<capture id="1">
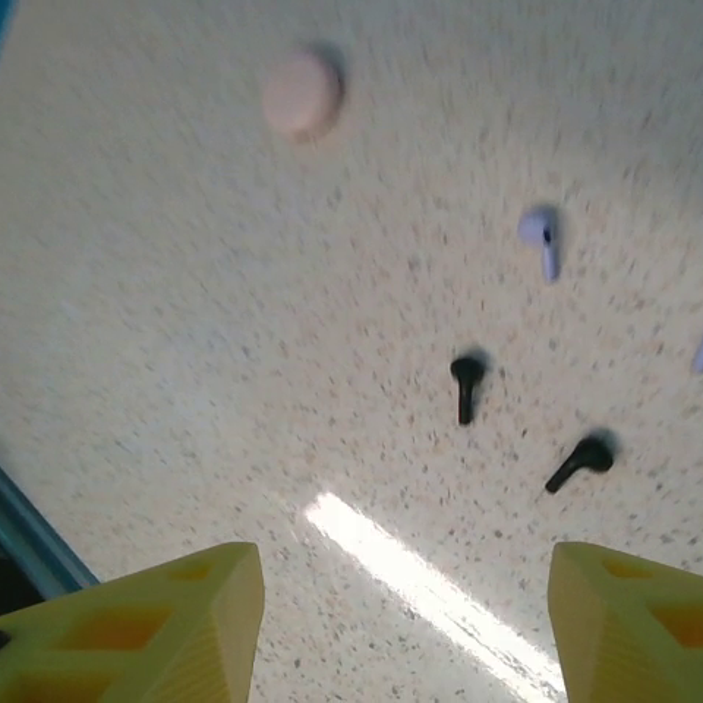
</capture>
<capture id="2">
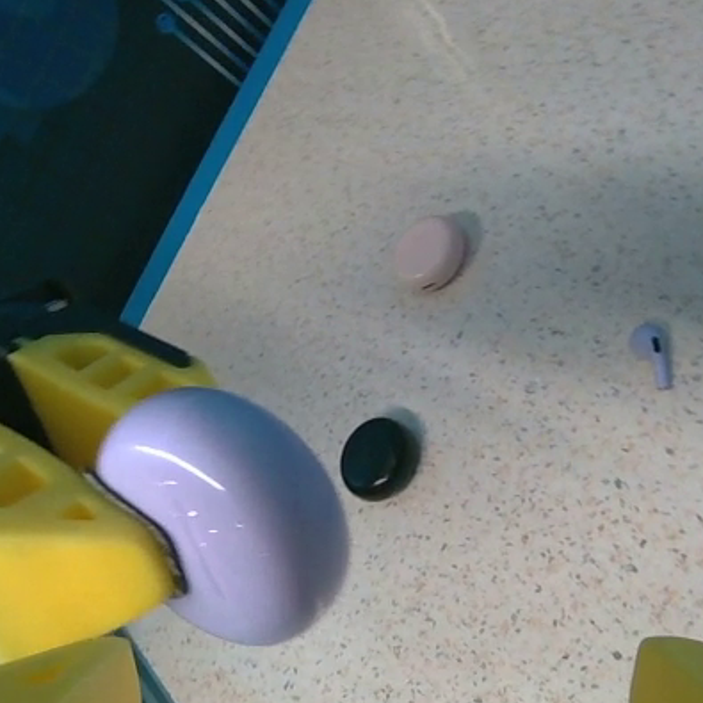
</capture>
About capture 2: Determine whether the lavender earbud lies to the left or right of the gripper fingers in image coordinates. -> right
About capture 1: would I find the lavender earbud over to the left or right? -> right
